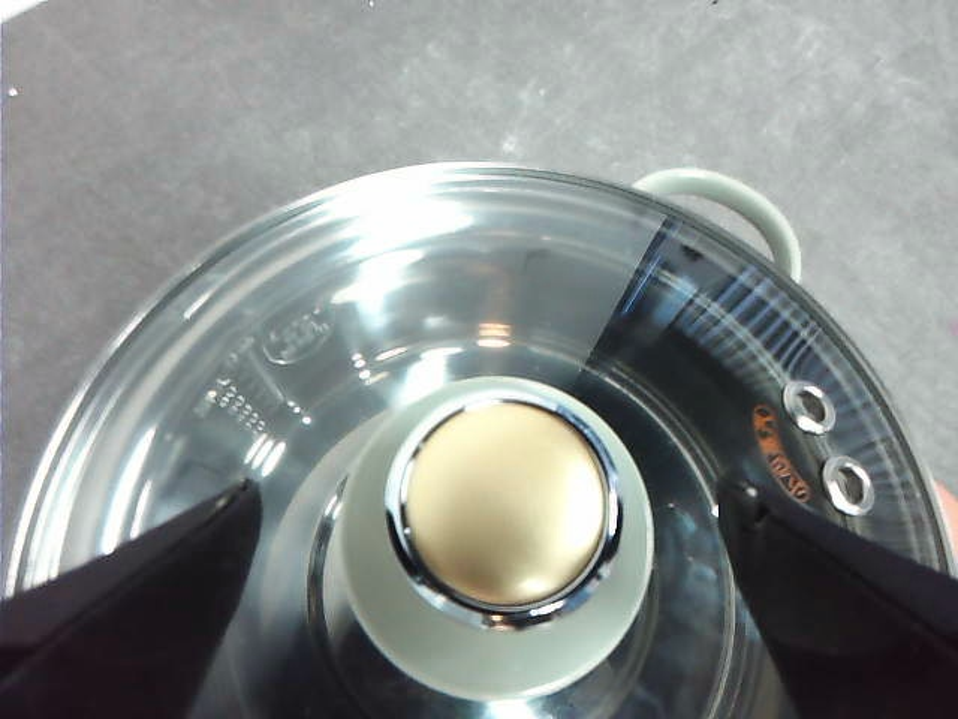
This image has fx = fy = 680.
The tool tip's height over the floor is 7.4 inches.
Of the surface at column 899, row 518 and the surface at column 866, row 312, the surface at column 866, row 312 is lower.
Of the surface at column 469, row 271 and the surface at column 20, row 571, the surface at column 469, row 271 is lower.
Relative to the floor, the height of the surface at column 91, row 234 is 0.0 inches.
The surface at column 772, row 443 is 4.3 inches above the floor.
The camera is 12.6 inches above the floor.
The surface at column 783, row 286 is 5.3 inches above the floor.
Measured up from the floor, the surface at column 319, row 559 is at 1.5 inches.
